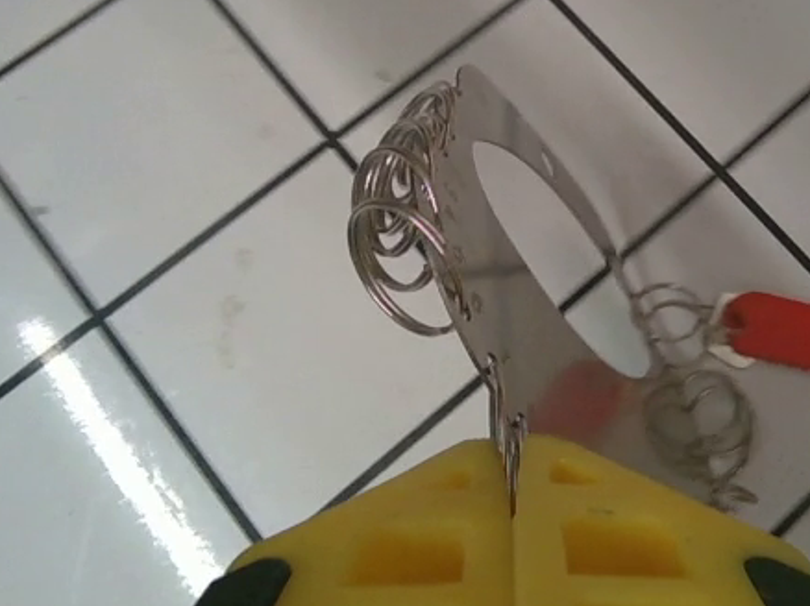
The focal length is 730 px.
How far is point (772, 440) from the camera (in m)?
0.24
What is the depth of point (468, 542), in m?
0.07
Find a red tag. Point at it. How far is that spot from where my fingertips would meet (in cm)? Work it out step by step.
Where the fingertips would meet: pixel (513, 482), depth ≈ 9.3 cm
Red tag: pixel (770, 329), depth ≈ 24.5 cm
Forward = object depth - fingertip depth = 24.5 - 9.3 = 15.2 cm
Right of the fingertips ≈ 9.0 cm
Down from the fingertips ≈ 0.5 cm
Total distance = sqrt(forward^2 + right^2 + down^2) = sqrt(15.2^2 + 9.0^2 + 0.5^2) = 17.7 cm
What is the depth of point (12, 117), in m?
0.26
